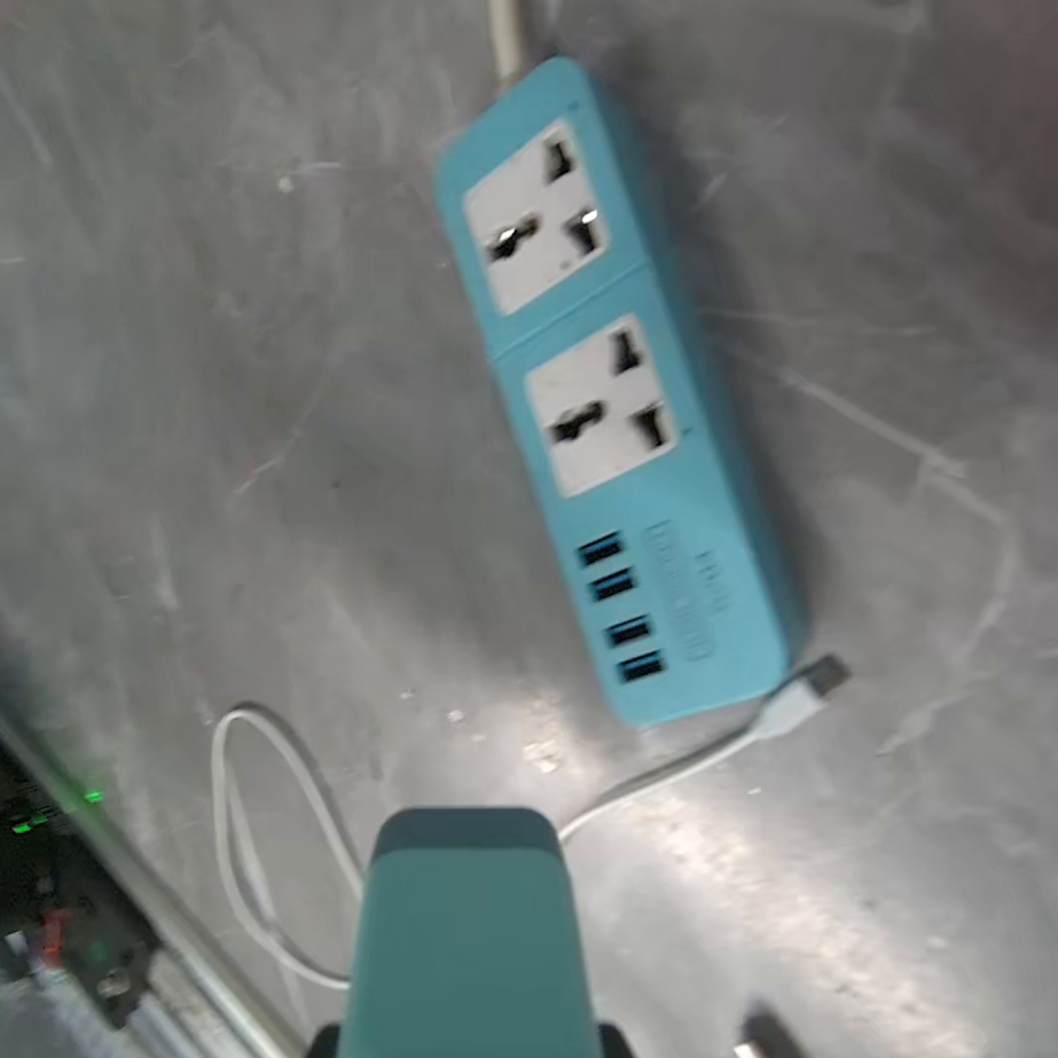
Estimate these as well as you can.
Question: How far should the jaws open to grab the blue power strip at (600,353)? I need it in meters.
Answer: 0.053

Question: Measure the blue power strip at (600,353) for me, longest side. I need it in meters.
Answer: 0.162

